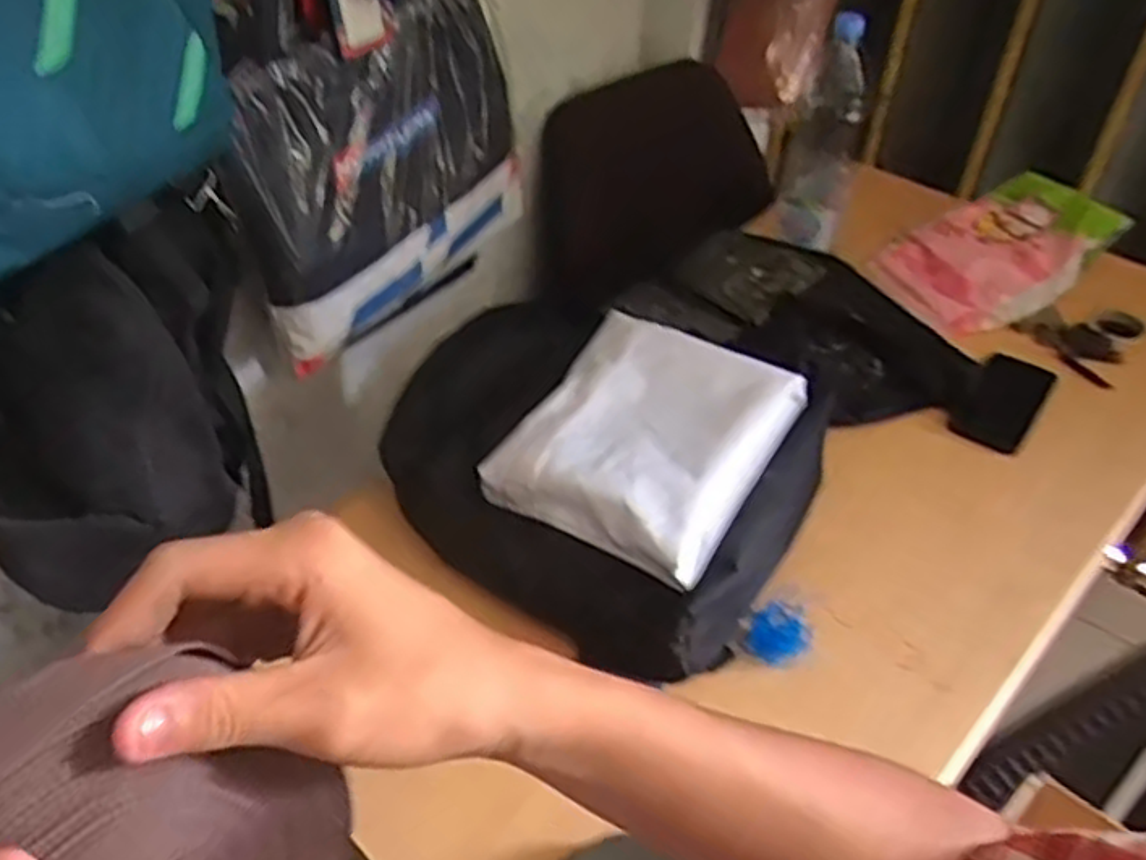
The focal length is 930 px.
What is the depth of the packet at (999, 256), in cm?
123.6
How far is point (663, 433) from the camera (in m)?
0.853
